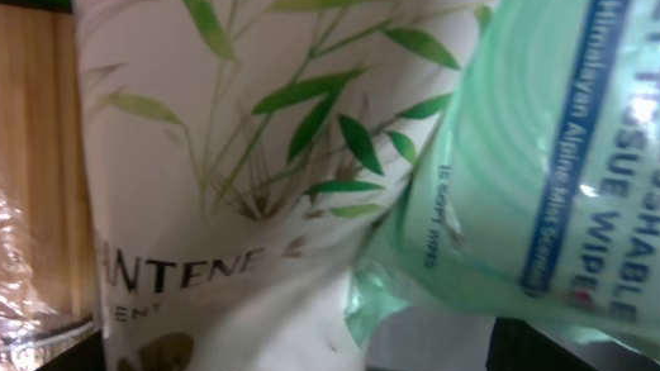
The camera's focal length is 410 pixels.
(1) From the camera, how far is the spot at (22, 334) (cm)? Round it.
Solution: 9
(2) is the spot at (516, 65) closer than 4 centimetres to the camera
Reply YES or NO.
Solution: NO
(3) The spot at (3, 156) — depth (cm)? Round it.
Solution: 7
(4) Where along the depth axis is the spot at (29, 46), counting from the camera (cm)? Round it.
Solution: 7
(5) Now find how far the spot at (88, 251) is from the spot at (27, 129). I need it in cm. Round it.
Solution: 3
